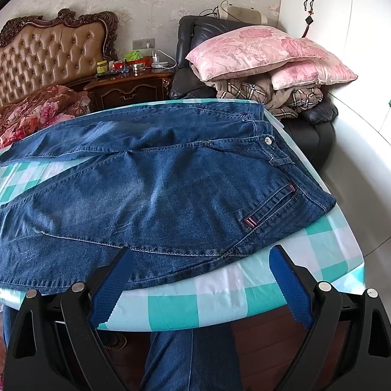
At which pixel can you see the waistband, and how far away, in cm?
(273, 147), 34.3 cm

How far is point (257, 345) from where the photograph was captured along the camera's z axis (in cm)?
56.7

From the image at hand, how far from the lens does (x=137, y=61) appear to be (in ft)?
3.262

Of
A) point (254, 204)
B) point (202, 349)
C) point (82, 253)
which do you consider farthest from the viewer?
point (254, 204)

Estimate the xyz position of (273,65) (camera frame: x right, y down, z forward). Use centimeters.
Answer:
(32.8, -56.4, 60.1)

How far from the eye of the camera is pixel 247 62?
595 mm

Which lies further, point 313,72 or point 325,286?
point 313,72

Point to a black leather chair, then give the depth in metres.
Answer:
(309,120), 0.790 metres

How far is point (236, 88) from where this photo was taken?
687 millimetres

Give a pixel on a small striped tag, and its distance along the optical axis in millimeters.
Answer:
(249, 222), 240 millimeters

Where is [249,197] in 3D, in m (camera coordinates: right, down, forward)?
(0.078, 0.004, 0.262)

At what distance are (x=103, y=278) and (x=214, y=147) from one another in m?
0.298

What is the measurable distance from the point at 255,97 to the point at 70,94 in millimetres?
1169

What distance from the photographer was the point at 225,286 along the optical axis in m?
0.191

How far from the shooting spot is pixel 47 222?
9.22 inches

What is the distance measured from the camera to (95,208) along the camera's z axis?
0.249 m

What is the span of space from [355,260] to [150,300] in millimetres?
308

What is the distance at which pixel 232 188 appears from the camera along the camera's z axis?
271 mm

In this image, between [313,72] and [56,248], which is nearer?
[56,248]

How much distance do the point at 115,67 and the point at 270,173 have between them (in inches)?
51.85
